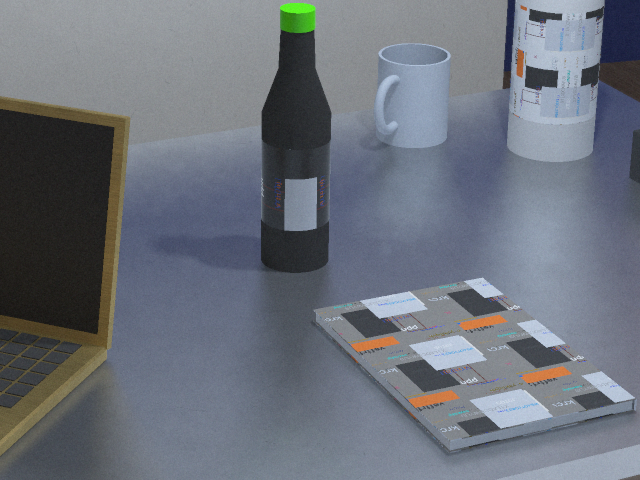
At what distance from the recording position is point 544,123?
1.91 meters

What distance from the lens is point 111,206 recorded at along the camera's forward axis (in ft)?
4.88

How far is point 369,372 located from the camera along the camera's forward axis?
4.914ft

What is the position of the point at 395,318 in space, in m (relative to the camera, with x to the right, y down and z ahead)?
(0.062, 0.064, 1.565)

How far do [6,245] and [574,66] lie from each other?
0.64 m

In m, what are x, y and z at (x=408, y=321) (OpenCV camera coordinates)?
(0.072, 0.067, 1.560)

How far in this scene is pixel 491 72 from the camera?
2.36 meters

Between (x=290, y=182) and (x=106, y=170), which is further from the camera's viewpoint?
(x=290, y=182)

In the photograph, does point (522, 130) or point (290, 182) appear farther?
point (522, 130)

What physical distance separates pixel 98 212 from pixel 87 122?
0.232 feet

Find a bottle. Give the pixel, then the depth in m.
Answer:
[295, 152], 1.623 m

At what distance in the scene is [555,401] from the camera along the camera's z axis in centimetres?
144.0

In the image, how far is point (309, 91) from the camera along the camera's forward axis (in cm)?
161.4

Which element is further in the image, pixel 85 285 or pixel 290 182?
pixel 290 182

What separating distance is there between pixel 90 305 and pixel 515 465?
365mm

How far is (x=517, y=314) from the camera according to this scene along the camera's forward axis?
1576 millimetres

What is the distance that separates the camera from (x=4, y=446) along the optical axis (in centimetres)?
137.4

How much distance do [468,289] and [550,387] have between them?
18.0cm

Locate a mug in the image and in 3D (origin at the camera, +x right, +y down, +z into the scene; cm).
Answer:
[412,95], at (9.3, -14.6, 192.8)
